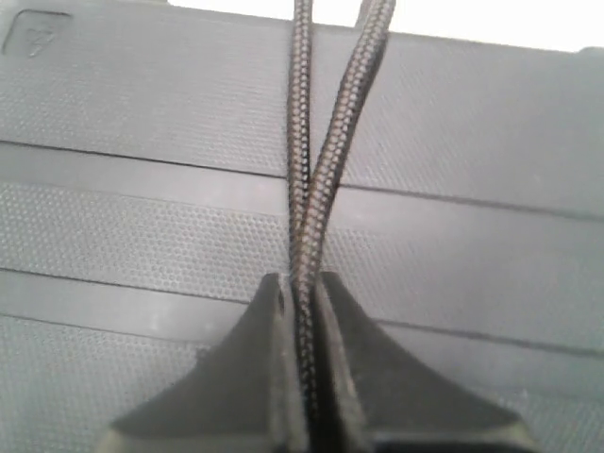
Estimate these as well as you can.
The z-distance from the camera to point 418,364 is 74 millimetres.
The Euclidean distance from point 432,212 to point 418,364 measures 72 millimetres.
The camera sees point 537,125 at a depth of 148 millimetres.
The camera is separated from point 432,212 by 140 millimetres.
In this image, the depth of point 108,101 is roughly 150 millimetres.
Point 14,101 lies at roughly 150 millimetres from the camera.
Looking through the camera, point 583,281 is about 133 millimetres away.
